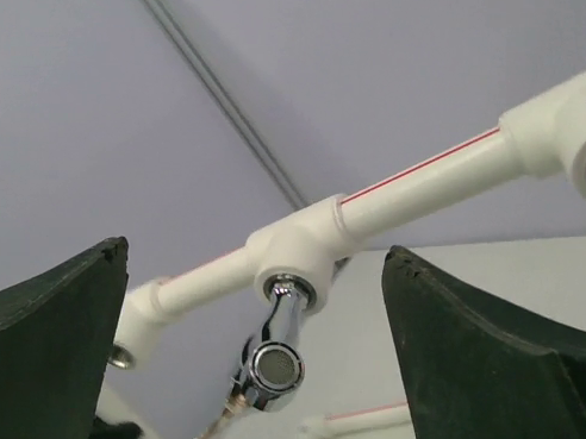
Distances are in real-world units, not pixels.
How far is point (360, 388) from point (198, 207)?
1.423 ft

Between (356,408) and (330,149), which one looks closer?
(356,408)

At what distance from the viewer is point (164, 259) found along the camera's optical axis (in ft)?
2.770

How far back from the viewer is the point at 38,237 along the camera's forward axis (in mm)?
720

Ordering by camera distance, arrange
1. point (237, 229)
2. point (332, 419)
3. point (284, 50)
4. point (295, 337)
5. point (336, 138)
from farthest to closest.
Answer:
point (237, 229) → point (336, 138) → point (284, 50) → point (332, 419) → point (295, 337)

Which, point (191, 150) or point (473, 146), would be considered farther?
point (191, 150)

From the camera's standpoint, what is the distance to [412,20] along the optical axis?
61.8 centimetres

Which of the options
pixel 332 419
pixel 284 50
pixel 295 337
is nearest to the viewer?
pixel 295 337

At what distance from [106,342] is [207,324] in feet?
2.554

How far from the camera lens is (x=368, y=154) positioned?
82.7 cm

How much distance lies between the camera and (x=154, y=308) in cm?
31.6

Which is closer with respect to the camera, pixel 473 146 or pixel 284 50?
pixel 473 146

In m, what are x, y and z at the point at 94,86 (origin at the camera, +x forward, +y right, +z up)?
(0.791, -0.351, 0.236)

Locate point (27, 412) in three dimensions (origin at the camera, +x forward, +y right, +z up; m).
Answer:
(0.087, -0.051, -0.037)

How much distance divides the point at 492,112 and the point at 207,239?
538 mm

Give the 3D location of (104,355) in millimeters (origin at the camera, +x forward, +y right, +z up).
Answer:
(129, -53, -38)

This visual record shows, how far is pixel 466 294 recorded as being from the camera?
4.08 inches

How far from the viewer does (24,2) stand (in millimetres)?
732

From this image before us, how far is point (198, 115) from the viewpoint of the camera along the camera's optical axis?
2.980 ft

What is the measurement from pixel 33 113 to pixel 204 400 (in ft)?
1.931

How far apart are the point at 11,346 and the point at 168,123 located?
2.745 ft

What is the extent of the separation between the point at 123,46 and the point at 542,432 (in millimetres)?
906

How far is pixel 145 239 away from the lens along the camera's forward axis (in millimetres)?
826
